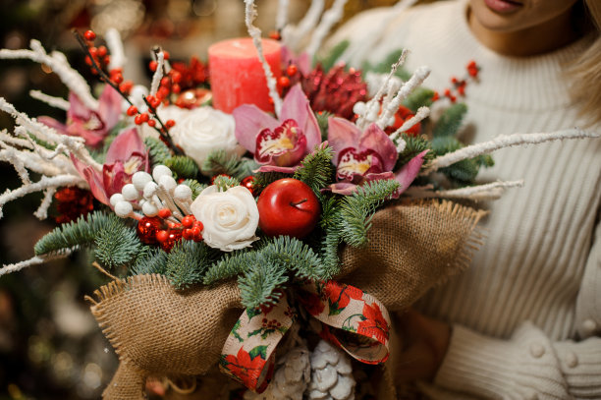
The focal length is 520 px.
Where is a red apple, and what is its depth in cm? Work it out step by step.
Location: (288, 208)
Edge pixels: (257, 206), (320, 209)
Size in the image = sqrt((320 - 257)**2 + (209 - 206)**2) = 63 px
Real size ~ 5.5 cm
Depth = focal length * real size / size in the image = 520 * 5.5 / 63 = 45.4 cm
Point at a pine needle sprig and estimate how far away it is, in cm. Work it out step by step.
Location: (75, 233)
Edge pixels: (34, 251), (116, 215)
Size in the image = sqrt((116 - 34)**2 + (251 - 215)**2) = 90 px
Real size ~ 8.2 cm
Depth = focal length * real size / size in the image = 520 * 8.2 / 90 = 47.4 cm
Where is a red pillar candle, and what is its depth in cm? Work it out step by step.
Location: (242, 73)
Edge pixels: (221, 110), (262, 39)
Size in the image = sqrt((262 - 221)**2 + (110 - 39)**2) = 82 px
Real size ~ 9.1 cm
Depth = focal length * real size / size in the image = 520 * 9.1 / 82 = 57.7 cm
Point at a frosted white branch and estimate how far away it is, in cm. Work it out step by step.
Location: (505, 142)
Edge pixels: (420, 174), (597, 135)
Size in the image = sqrt((597 - 420)**2 + (174 - 135)**2) = 181 px
Real size ~ 16.5 cm
Depth = focal length * real size / size in the image = 520 * 16.5 / 181 = 47.4 cm
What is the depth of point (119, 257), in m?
0.458
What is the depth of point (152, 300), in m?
0.454
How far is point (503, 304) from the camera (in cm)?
68.8
